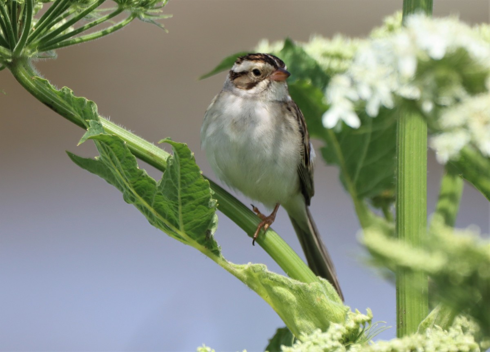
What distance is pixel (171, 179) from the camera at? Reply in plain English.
Maybe 0.261m.
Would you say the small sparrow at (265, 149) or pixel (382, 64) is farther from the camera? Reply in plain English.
That would be the small sparrow at (265, 149).
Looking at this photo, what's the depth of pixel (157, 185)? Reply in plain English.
It's about 0.264m away.
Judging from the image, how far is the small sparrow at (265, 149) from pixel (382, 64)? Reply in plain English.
Looks like 0.219m.
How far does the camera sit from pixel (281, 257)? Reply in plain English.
0.263m or so.
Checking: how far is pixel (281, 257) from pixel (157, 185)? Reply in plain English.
Best guess: 0.040m.
